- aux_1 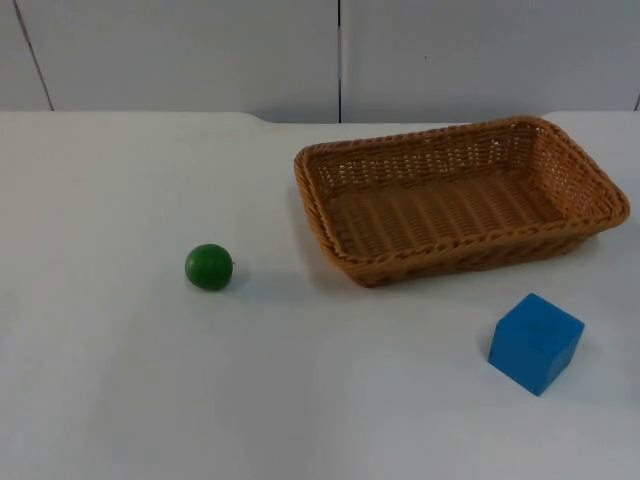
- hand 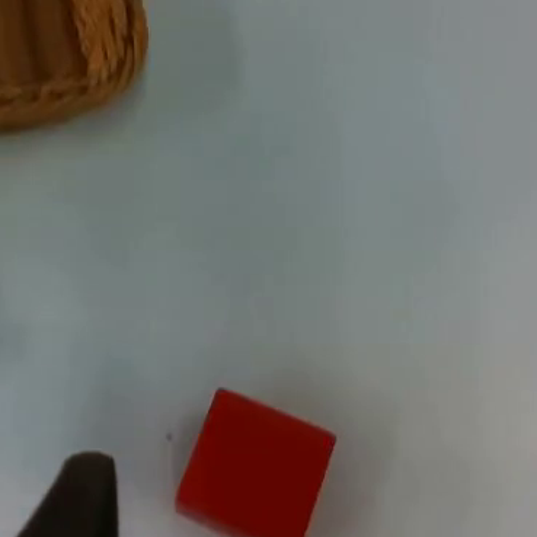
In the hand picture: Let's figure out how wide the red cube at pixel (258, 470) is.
To grasp the red cube at pixel (258, 470), the gripper must open about 4.8cm.

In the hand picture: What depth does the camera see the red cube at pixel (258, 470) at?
The distance from the camera to the red cube at pixel (258, 470) is 32.3cm.

